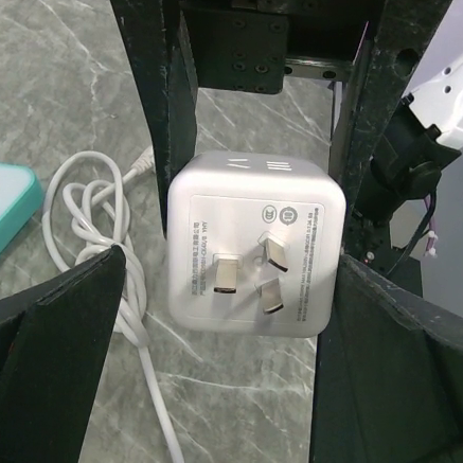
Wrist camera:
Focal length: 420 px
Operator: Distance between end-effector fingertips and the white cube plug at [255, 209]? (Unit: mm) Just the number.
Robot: 29
